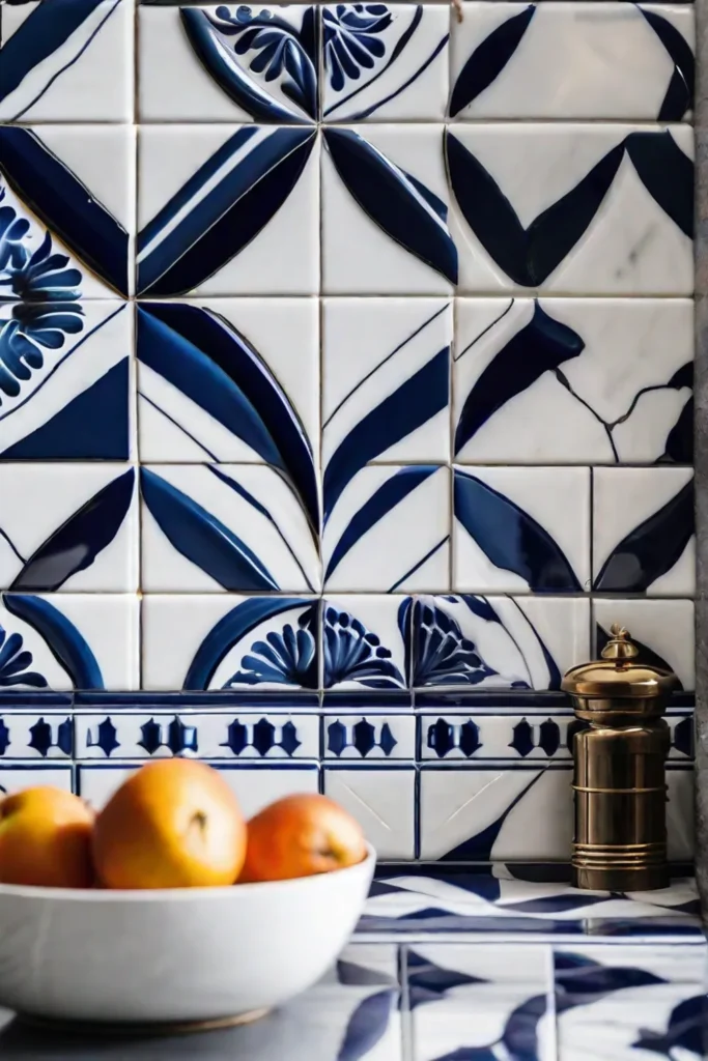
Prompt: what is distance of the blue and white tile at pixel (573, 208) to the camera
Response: Approximately 103.3 centimetres

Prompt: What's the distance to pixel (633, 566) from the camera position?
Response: Approximately 103.3 centimetres

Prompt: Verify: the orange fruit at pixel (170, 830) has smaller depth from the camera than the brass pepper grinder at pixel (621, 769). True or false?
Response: True

